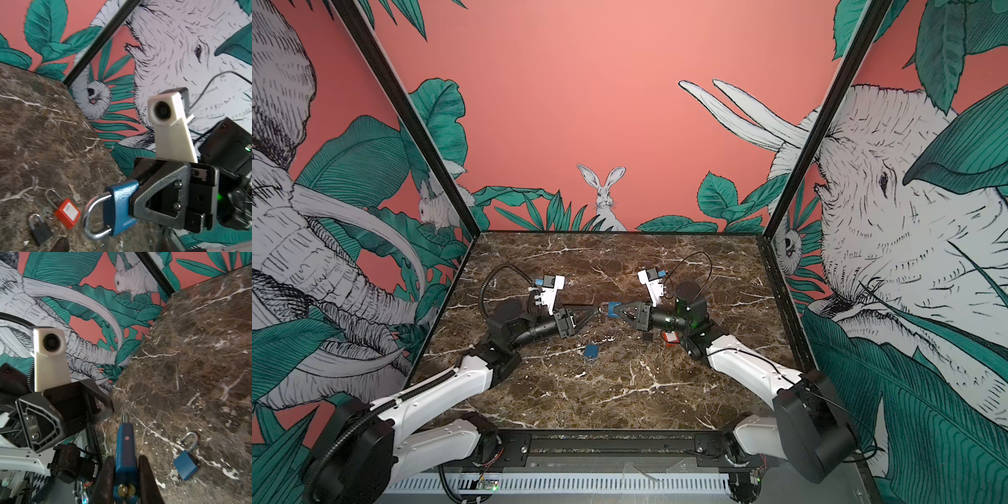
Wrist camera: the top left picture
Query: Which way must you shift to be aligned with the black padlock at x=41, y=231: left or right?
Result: left
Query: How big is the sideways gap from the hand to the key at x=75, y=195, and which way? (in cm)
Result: left: 8.9cm
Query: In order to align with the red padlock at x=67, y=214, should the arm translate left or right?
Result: left
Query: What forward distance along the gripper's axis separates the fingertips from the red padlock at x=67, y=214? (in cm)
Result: 20.5cm
